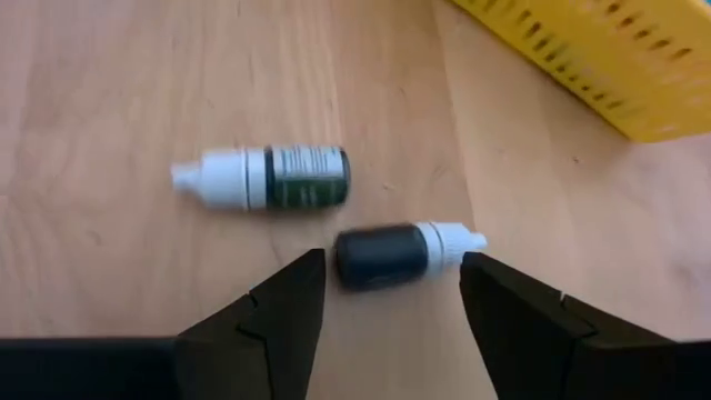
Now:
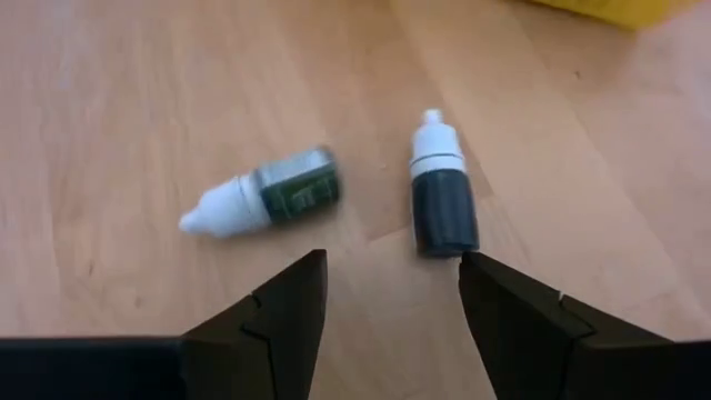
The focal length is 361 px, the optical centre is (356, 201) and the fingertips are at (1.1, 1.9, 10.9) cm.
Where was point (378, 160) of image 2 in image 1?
[384, 178]
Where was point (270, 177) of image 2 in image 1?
[282, 163]
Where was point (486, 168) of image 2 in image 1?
[477, 217]
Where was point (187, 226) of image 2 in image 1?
[181, 183]
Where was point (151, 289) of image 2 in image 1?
[114, 230]
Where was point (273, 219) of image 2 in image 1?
[268, 204]
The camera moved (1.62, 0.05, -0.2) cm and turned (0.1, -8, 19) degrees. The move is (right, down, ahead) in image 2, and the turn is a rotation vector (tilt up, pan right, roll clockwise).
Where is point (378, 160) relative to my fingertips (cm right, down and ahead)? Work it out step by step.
Match in image 1: (384, 178)
Lens distortion: small
With the camera's turn undone = (384, 178) rotated by (-0.1, 8, -19) degrees = (425, 162)
Disparity in x = 425 - 378 = 47 px
Pixels from centre = 425 - 356 = 69 px
Depth = (focal length · move right - pixels from centre · move ahead) / disparity = (361 · 1.62 - 69 · (-0.2)) / 47 = (584.82 - (-13.8)) / 47 = 598.62 / 47 = 12.7 cm
Right of the camera = (x - centre x) · depth / focal length = (378 - 356) · 12.7 / 361 = 0.8 cm
Down from the camera = (y - centre y) · depth / focal length = (160 - 201) · 12.7 / 361 = -1.4 cm
From the fingertips = (right, down, depth) - fingertips = (0.8, -1.4, 12.7) - (1.1, 1.9, 10.9) = (-0.3, -3.3, 1.8) cm
Between the fingers? no
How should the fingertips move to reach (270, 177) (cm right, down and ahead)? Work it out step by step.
Match in image 1: (282, 163)
Lens distortion: small
With the camera's turn undone = (282, 163) rotated by (-0.1, 8, -19) degrees = (324, 182)
Disparity in x = 324 - 270 = 54 px
Pixels from centre = 324 - 356 = -32 px
Depth = (focal length · move right - pixels from centre · move ahead) / disparity = (361 · 1.62 - (-32) · (-0.2)) / 54 = (584.82 - 6.4) / 54 = 578.42 / 54 = 10.7 cm
Right of the camera = (x - centre x) · depth / focal length = (270 - 356) · 10.7 / 361 = -2.5 cm
Down from the camera = (y - centre y) · depth / focal length = (177 - 201) · 10.7 / 361 = -0.7 cm
From the fingertips = (right, down, depth) - fingertips = (-2.5, -0.7, 10.7) - (1.1, 1.9, 10.9) = (-3.6, -2.6, -0.2) cm
Between the fingers? no
